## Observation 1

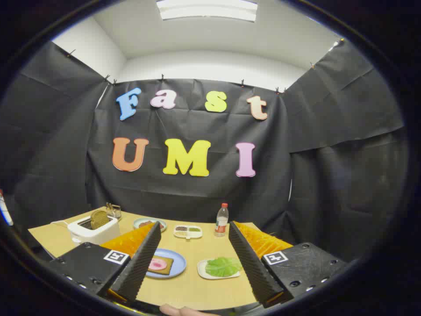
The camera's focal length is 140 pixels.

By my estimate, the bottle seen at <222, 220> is 27.1 inches from the camera.
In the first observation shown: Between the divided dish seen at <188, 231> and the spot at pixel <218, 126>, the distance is 36.7 inches.
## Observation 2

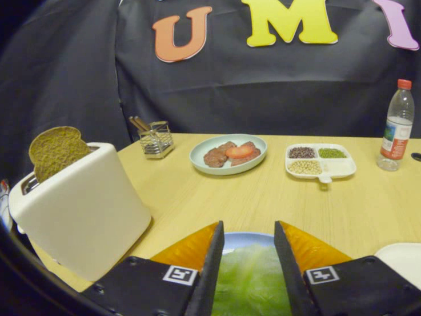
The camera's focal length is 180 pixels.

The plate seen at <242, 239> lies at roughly 8.7 inches from the camera.
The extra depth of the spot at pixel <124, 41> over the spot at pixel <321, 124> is 6.3 inches.
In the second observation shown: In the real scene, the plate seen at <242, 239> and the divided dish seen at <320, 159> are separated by 11.1 inches, point to point.
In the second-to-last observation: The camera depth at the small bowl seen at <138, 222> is 27.2 inches.
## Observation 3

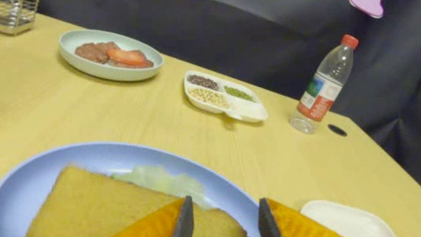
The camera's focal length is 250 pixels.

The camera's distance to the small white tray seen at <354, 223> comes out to 9.4 inches.
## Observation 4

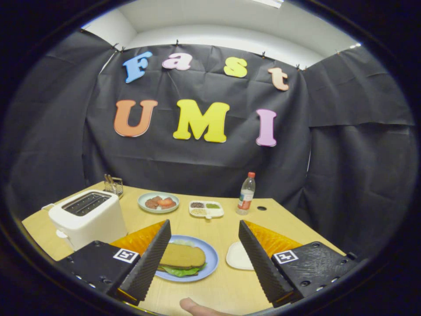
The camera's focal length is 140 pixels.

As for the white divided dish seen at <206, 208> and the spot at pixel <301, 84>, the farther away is the spot at pixel <301, 84>.
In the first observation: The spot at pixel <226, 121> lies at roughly 46.1 inches from the camera.
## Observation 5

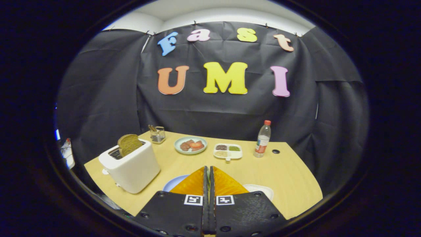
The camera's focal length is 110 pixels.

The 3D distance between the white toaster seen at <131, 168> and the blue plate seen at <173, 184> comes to 6.7 inches.
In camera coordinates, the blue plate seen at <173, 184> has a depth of 12.0 inches.
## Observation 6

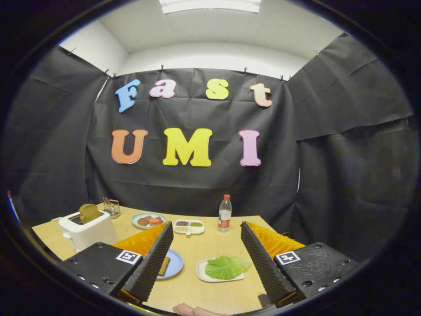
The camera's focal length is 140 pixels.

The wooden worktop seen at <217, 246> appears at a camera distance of 19.5 inches.
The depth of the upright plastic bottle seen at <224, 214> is 25.1 inches.
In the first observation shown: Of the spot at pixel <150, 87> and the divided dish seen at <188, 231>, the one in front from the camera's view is the divided dish seen at <188, 231>.
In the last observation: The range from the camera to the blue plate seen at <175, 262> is 13.1 inches.
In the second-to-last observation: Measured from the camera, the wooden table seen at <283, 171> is 14.7 inches away.
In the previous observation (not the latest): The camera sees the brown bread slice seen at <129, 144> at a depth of 10.2 inches.
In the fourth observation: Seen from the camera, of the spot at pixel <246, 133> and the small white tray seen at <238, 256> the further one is the spot at pixel <246, 133>.
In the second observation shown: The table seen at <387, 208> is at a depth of 7.6 inches.
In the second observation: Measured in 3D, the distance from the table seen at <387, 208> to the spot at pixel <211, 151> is 17.7 inches.
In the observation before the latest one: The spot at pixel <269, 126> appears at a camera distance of 19.2 inches.
